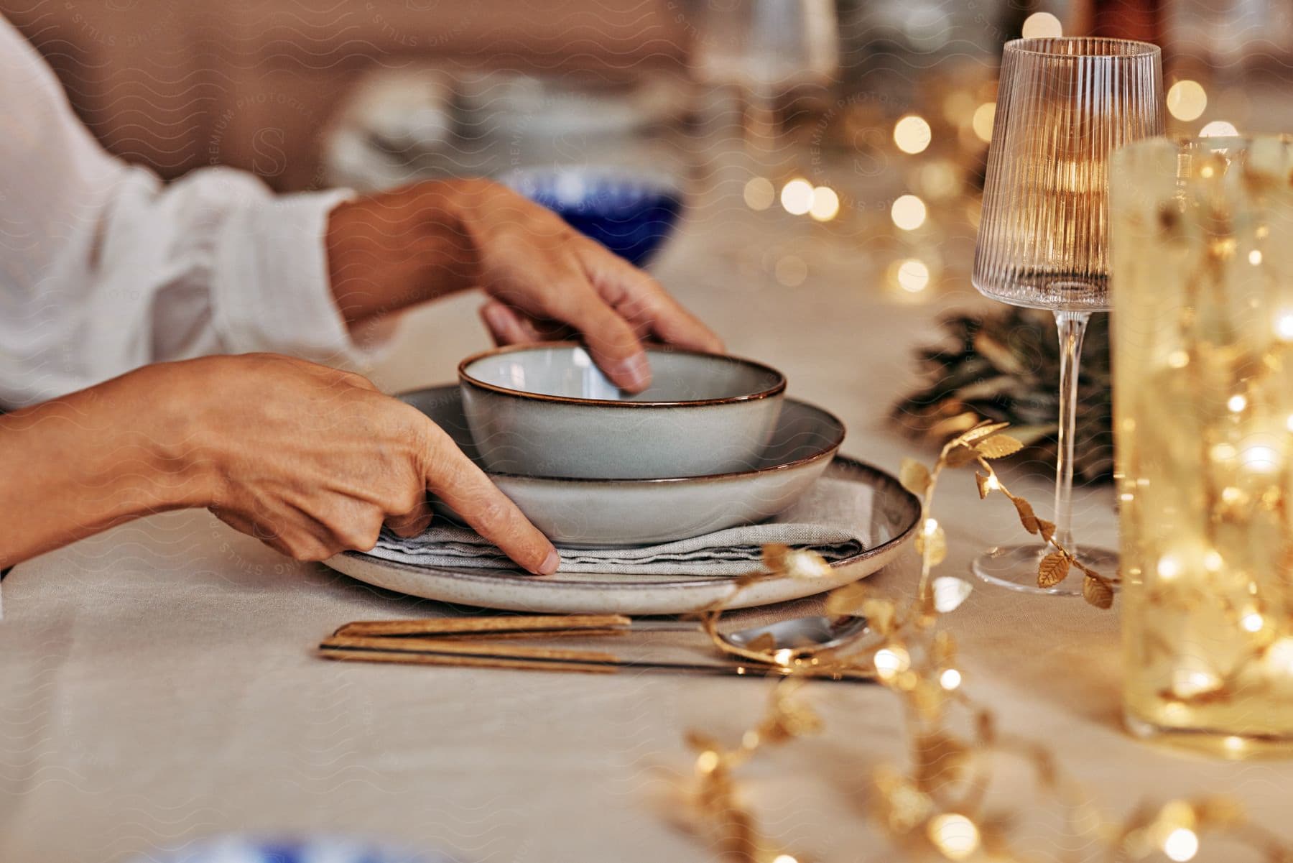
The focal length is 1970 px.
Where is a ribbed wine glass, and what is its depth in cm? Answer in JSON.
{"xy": [1058, 220], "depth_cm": 90.9}
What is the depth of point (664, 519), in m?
0.86
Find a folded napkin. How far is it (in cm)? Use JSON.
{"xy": [694, 555], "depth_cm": 86.5}
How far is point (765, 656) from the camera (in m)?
0.81
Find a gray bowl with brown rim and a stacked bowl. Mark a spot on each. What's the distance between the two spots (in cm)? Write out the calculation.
Gray bowl with brown rim: at (615, 422), depth ≈ 88.0 cm
Stacked bowl: at (636, 440), depth ≈ 88.6 cm
Offset in the image plane ≈ 1.2 cm
Depth offset = 88.6 - 88.0 = 0.6 cm
Straight-line distance = sqrt(offset in the image plane^2 + depth offset^2) = sqrt(1.2^2 + 0.6^2) = 1.3 cm
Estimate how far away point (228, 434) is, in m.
0.87
